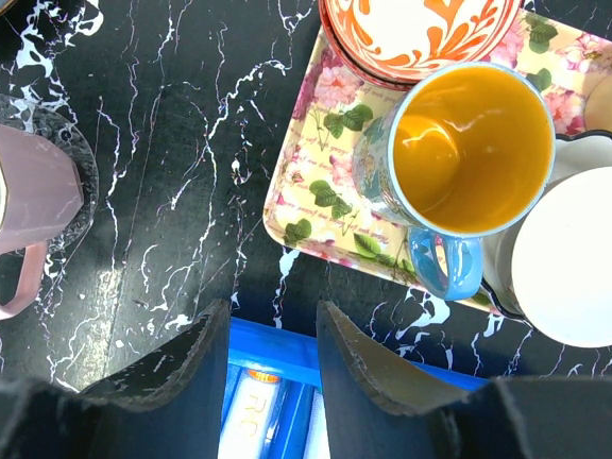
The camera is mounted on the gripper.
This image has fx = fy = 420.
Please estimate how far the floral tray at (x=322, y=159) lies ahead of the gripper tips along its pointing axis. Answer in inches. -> 7.2 in.
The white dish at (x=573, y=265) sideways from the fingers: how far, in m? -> Right: 0.189 m.
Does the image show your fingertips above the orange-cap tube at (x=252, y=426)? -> Yep.
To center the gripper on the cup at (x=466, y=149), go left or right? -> Right.
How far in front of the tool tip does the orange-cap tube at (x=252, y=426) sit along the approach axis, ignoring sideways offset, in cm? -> 2.5 cm.
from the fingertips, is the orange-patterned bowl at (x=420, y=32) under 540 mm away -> Yep.
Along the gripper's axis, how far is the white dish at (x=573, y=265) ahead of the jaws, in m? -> 0.084 m.
